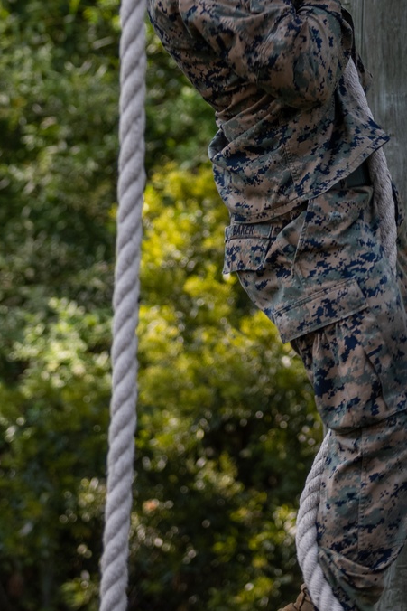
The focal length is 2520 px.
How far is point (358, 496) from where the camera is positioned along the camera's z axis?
462cm

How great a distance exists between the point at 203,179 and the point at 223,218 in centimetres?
20

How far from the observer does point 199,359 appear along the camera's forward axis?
10.5 metres

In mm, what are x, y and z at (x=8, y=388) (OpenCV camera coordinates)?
(-926, 392, 12072)

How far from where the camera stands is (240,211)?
485cm

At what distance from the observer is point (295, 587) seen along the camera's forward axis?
1056 cm

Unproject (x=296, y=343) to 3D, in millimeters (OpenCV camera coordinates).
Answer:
(176, 71, 4781)

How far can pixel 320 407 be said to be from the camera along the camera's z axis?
466 cm

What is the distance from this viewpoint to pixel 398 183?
19.6ft

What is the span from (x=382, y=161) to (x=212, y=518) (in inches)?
245

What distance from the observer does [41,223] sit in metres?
13.9

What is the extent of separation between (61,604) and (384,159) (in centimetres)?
752

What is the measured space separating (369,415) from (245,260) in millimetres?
425

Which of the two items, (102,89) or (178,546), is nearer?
(178,546)

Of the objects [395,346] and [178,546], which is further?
[178,546]

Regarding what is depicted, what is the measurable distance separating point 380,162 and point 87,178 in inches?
358

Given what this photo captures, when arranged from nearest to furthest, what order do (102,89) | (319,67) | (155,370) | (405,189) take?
(319,67) < (405,189) < (155,370) < (102,89)

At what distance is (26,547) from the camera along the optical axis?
1153 cm

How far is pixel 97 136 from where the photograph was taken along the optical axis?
46.0ft

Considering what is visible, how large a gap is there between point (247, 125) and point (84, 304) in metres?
8.67

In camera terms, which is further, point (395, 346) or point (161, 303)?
point (161, 303)

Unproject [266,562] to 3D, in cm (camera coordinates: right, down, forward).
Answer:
(26, 105, 1043)

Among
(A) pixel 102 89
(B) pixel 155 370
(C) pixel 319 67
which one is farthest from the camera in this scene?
(A) pixel 102 89
